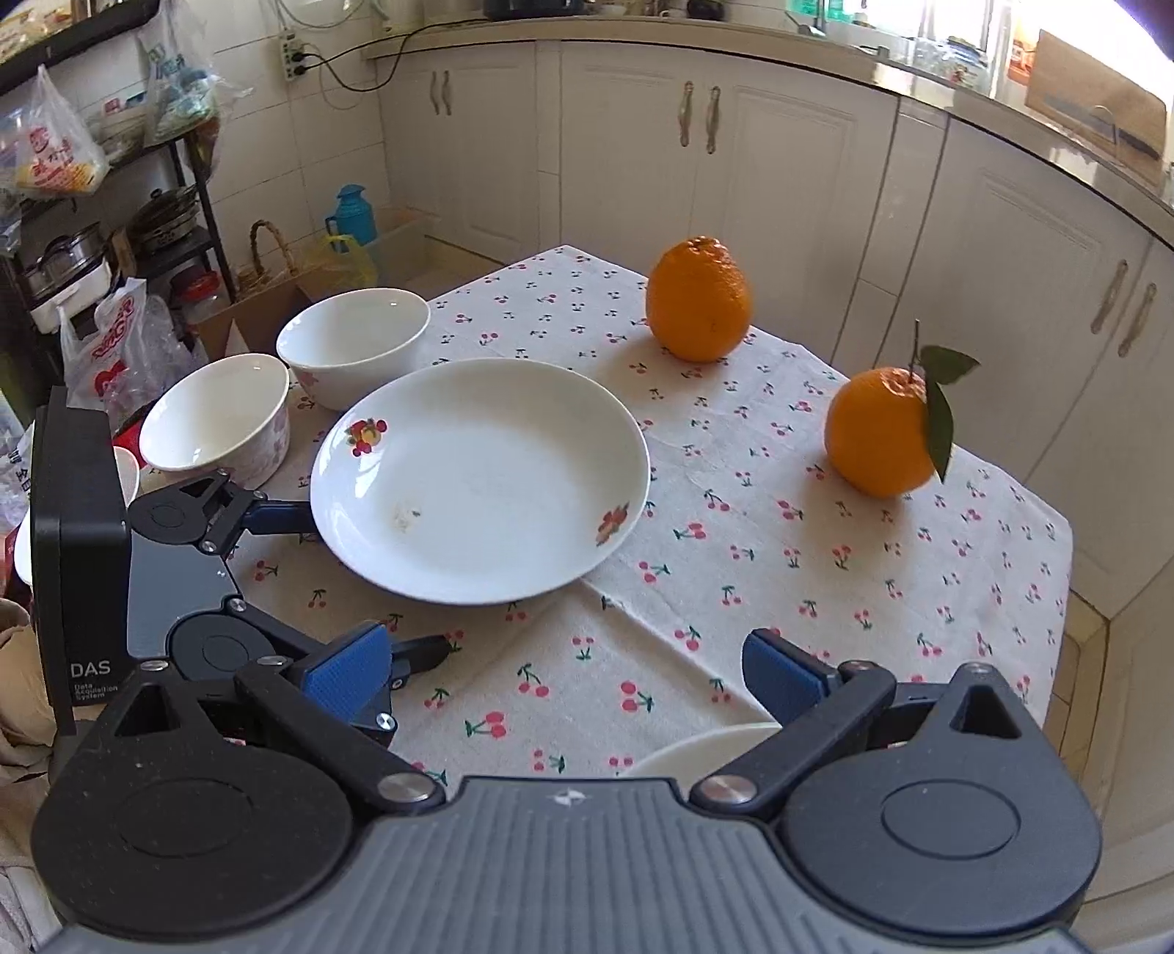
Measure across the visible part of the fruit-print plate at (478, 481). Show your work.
Actual size: about 17.7 cm
Edge pixels: (310, 481), (648, 481)
Size in pixels = 648 - 310 = 338 px
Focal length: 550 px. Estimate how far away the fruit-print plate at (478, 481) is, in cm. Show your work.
Distance = focal length * actual size / size in pixels = 550 * 17.7 / 338 = 28.8 cm
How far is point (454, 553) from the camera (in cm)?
28.1
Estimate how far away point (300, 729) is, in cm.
6.6
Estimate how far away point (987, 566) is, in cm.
27.6
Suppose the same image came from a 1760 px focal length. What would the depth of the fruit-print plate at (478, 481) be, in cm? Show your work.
Distance = focal length * actual size / size in pixels = 1760 * 17.7 / 338 = 92.2 cm
